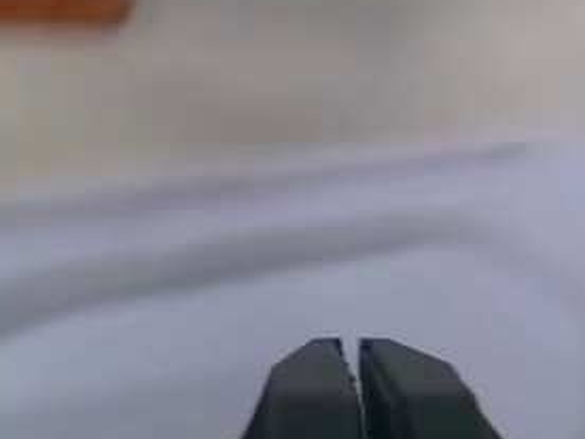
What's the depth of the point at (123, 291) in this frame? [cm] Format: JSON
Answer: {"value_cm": 13.7}
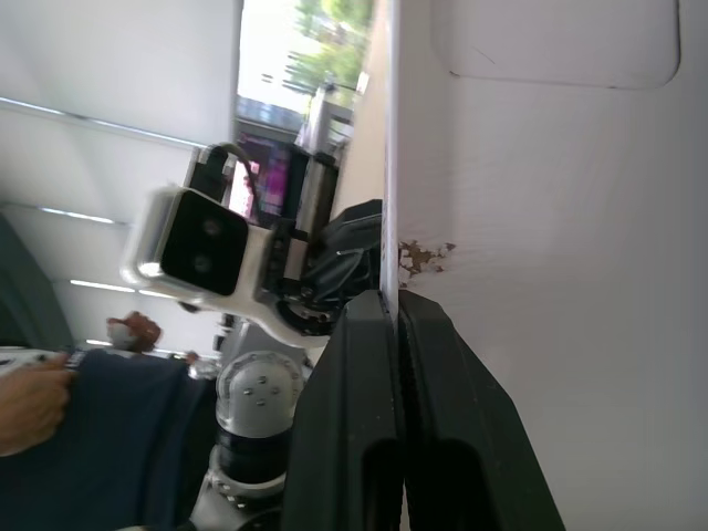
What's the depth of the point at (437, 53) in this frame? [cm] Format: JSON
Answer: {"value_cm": 12.3}
